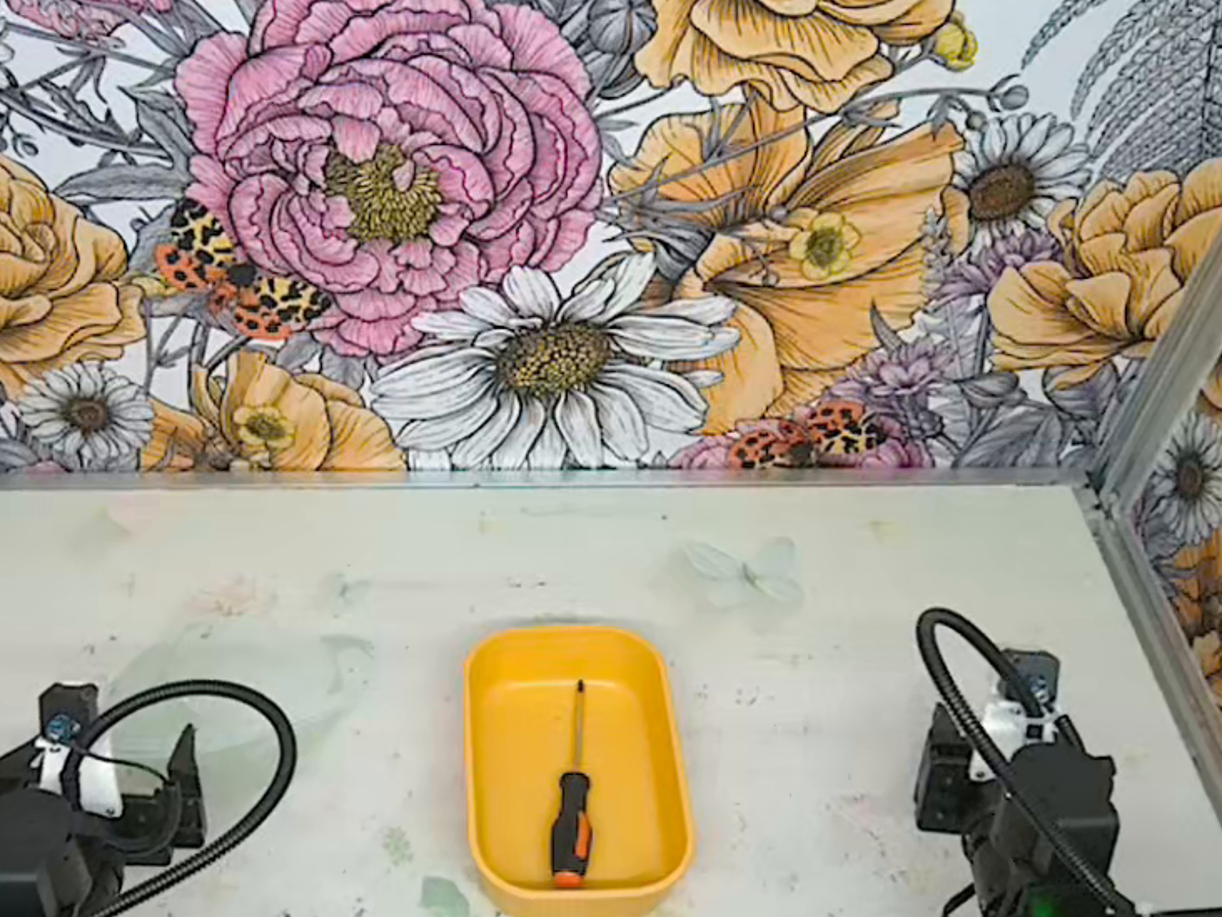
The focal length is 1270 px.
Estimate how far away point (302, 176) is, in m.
1.033
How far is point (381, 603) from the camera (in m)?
1.142
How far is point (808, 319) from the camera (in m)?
1.142
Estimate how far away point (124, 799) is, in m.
0.828
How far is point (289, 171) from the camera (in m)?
1.027
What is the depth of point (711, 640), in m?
1.121
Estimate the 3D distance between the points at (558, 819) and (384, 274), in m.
0.486
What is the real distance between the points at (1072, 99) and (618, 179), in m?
0.352
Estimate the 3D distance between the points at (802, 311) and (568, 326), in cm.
20.9
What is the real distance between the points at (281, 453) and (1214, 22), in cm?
85.6
